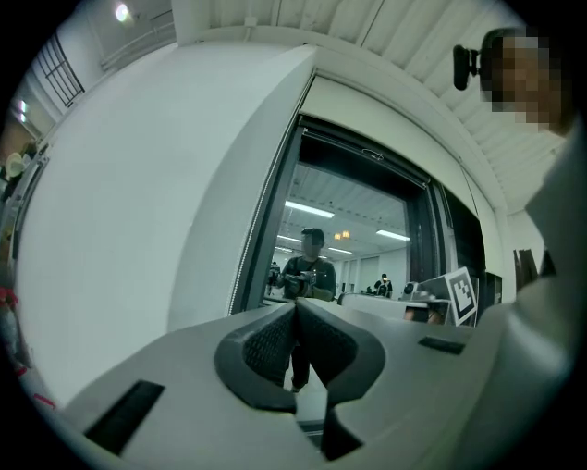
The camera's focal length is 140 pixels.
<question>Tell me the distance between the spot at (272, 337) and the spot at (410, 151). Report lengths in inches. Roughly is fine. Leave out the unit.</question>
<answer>38</answer>
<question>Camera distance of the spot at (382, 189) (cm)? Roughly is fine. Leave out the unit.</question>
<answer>73</answer>
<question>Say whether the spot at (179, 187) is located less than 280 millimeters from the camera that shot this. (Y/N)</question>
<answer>Y</answer>
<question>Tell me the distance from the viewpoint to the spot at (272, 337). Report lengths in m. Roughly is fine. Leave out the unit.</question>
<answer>0.07</answer>
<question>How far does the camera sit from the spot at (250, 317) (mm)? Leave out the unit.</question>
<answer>75</answer>
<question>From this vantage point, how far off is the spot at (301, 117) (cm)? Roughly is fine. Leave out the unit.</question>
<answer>50</answer>
